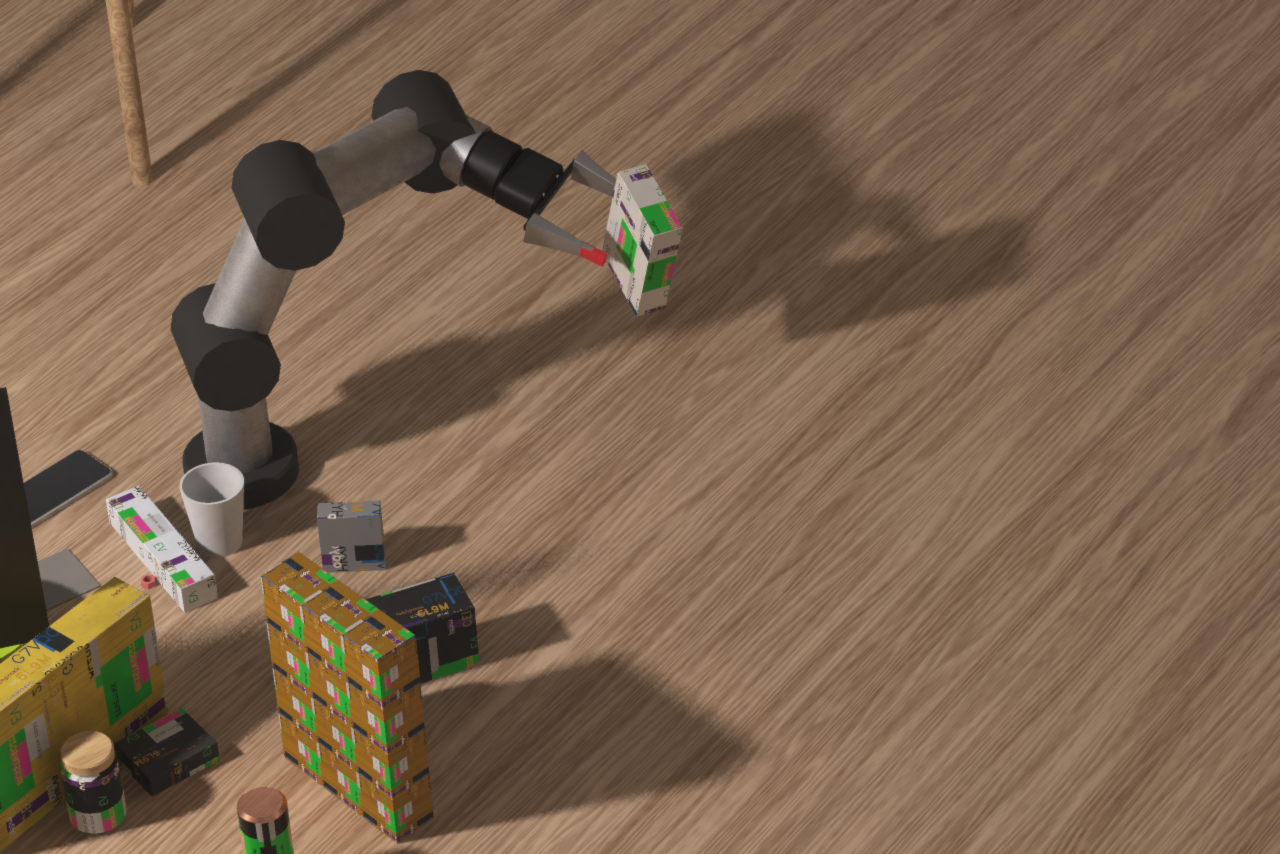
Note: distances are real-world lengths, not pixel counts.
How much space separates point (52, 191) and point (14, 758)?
1.196 m

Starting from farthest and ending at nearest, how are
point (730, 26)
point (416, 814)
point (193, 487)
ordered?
1. point (730, 26)
2. point (193, 487)
3. point (416, 814)

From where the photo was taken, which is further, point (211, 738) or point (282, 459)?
point (282, 459)

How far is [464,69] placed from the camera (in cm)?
534.3

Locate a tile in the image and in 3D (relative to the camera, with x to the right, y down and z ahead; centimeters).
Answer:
(64, 579), at (-67.4, 17.9, 455.1)

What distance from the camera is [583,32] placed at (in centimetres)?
540.3

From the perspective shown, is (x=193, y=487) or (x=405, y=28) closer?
(x=193, y=487)

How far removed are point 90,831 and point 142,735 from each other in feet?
0.449

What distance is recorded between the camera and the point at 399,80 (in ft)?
15.452

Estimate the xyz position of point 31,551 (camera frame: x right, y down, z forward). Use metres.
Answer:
(-0.656, 0.134, 4.186)

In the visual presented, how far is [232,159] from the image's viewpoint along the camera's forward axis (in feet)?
17.054

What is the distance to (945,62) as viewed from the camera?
531.5 cm

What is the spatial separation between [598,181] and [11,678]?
0.999m

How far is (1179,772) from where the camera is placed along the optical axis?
13.922 ft

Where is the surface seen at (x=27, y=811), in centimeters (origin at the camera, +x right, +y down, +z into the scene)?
(-66.6, 41.8, 422.5)

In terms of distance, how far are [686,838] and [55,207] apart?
1.445 m

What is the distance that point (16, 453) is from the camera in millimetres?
4099

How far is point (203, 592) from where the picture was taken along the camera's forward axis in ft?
14.766

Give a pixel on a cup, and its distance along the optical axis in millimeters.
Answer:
(215, 507), 4513 millimeters
